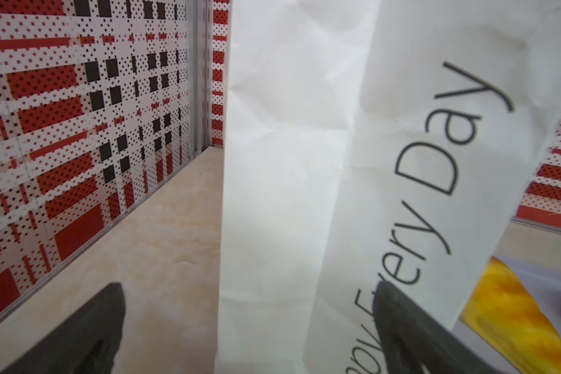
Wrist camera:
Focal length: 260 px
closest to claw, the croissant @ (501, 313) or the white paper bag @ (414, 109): The white paper bag
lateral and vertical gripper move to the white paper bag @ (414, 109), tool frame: 5.2 cm right, 6.3 cm up
